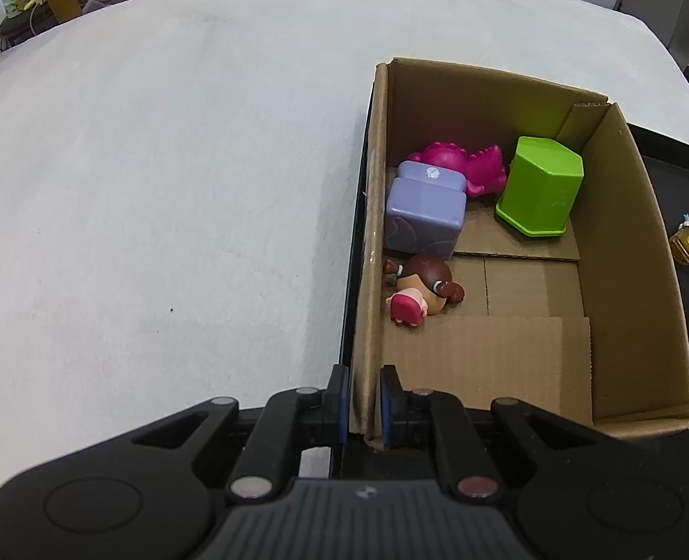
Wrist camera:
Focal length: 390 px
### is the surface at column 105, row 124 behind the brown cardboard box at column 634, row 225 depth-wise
Yes

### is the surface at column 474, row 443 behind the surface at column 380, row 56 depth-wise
No

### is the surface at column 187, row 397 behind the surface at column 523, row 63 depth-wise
No

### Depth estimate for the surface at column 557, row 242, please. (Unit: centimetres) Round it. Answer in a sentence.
Relative to the camera, the surface at column 557, row 242 sits at a depth of 23 cm.

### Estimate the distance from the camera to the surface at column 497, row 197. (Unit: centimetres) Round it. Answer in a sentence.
The photo places the surface at column 497, row 197 at a depth of 24 cm.

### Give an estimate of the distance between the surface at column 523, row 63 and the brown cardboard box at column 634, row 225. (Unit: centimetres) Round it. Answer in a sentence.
From the surface at column 523, row 63 to the brown cardboard box at column 634, row 225 it is 27 cm.

